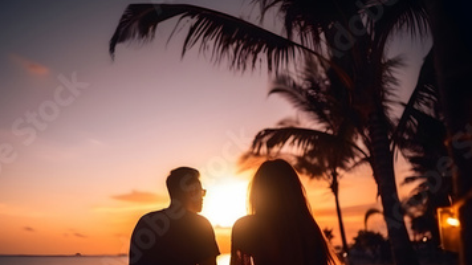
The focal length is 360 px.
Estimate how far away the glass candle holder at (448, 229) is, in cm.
137.2
